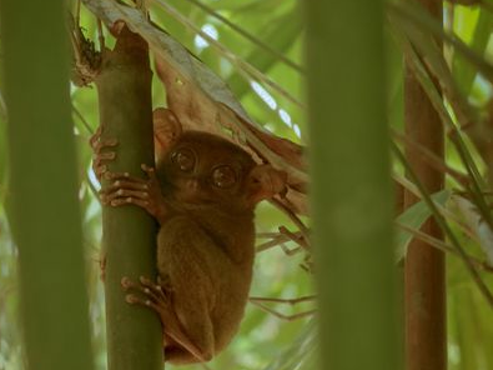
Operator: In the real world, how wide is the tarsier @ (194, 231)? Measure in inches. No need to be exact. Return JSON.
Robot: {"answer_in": 3}
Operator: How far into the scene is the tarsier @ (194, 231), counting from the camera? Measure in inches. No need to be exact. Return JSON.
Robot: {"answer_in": 30}
